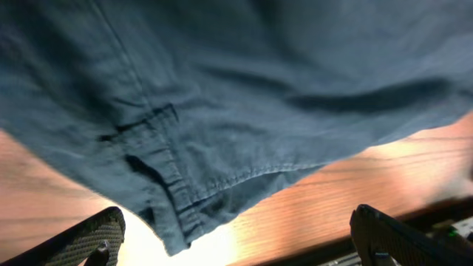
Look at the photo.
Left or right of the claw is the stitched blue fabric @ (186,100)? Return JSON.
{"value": "left"}
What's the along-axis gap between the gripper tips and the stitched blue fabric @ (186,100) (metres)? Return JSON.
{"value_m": 0.065}
